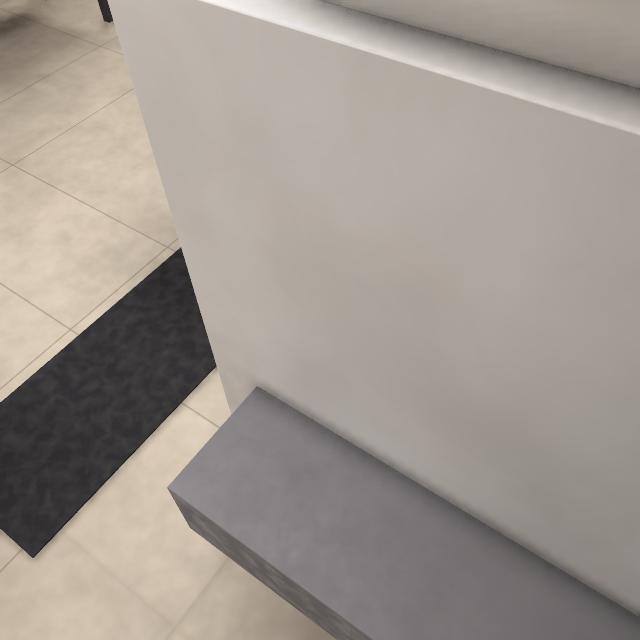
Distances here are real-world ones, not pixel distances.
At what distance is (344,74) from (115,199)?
7.655 feet

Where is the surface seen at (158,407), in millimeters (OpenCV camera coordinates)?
(-523, 283, 1949)

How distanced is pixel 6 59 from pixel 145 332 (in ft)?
7.59

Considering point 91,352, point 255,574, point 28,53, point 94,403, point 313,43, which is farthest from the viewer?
point 28,53

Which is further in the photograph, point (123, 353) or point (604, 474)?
point (123, 353)

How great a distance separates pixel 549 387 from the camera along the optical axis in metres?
0.61

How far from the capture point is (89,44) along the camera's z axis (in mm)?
3510

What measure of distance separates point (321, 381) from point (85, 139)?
2498 mm

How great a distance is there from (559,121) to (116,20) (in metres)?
0.46

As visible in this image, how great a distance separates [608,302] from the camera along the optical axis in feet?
1.63

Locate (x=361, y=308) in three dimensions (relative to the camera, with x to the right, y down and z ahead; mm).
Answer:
(49, -14, 715)

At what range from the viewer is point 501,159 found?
0.47 meters

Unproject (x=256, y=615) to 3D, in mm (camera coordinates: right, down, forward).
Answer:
(-164, 764, 1557)

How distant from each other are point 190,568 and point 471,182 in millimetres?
1466

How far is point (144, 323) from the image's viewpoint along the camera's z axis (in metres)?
2.17

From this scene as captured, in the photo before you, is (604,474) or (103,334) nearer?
(604,474)

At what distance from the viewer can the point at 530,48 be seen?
446 mm

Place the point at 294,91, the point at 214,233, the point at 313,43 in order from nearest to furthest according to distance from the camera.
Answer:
the point at 313,43 < the point at 294,91 < the point at 214,233

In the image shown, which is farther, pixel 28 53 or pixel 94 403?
pixel 28 53

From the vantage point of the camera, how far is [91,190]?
2.67 meters

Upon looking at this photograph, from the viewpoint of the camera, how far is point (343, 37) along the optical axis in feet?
1.59

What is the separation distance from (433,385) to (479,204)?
289 mm

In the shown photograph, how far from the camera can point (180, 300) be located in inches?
87.93
